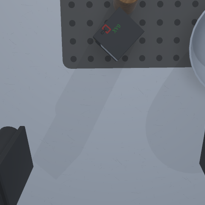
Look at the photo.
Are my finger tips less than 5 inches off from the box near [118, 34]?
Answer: Nope
